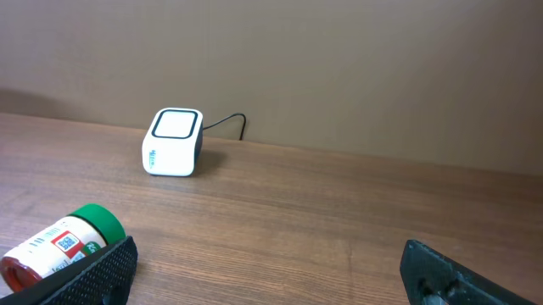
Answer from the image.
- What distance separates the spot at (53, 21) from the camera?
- approximately 58.4 cm
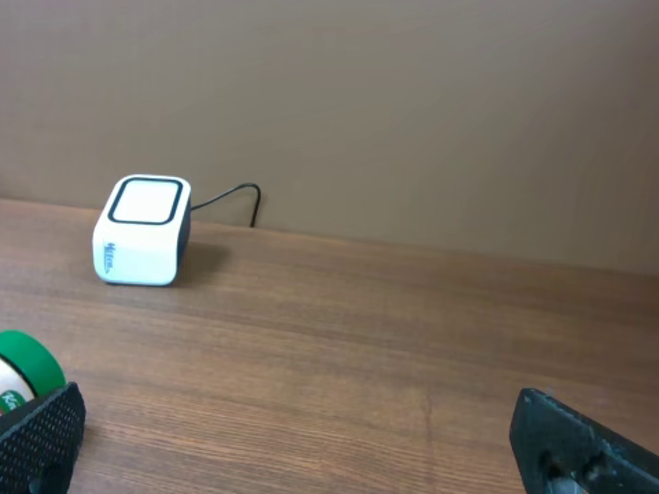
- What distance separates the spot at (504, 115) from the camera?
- approximately 55.5 cm
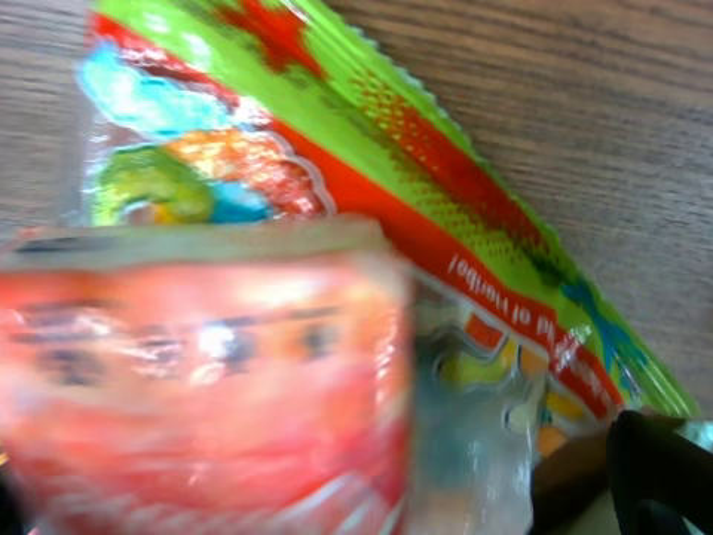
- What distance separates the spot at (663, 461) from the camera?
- approximately 7.6 cm
